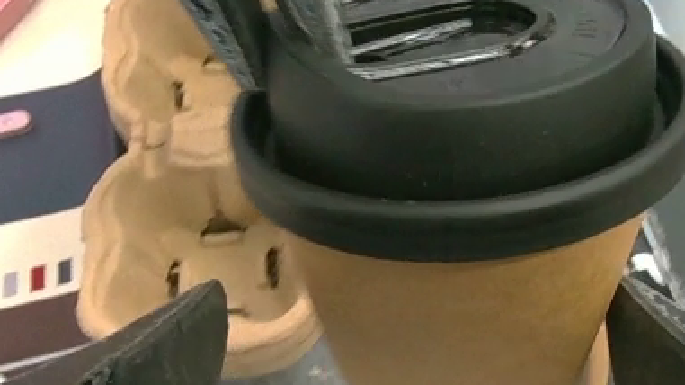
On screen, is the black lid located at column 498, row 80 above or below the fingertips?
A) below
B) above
B)
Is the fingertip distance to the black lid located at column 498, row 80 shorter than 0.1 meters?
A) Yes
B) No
A)
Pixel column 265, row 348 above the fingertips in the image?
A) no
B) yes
A)
